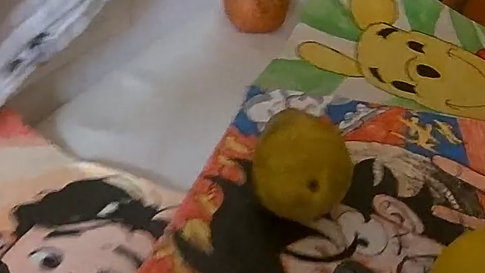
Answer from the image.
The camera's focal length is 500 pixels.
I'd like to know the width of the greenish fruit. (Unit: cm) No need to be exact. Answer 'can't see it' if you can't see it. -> ~5 cm
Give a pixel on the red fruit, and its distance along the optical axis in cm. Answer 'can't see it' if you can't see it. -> (259, 2), 43 cm
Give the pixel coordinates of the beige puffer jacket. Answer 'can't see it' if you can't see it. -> can't see it
